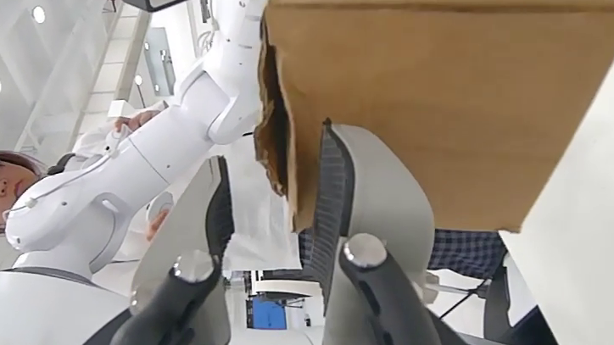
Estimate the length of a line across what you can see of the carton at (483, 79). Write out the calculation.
True span ≈ 8.7 cm
Edges: (283, 95), (609, 69)
Apparent span = √((609 - 283)² + (95 - 69)²) = 327 px
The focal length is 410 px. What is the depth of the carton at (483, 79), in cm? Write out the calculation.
Depth = focal length · true span / apparent span = 410 · 8.7 / 327 = 10.9 cm
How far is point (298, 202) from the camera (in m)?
0.140
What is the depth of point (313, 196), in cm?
13.9
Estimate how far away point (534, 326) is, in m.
0.730
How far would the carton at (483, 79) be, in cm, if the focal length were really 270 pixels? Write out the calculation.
Depth = focal length · true span / apparent span = 270 · 8.7 / 327 = 7.2 cm
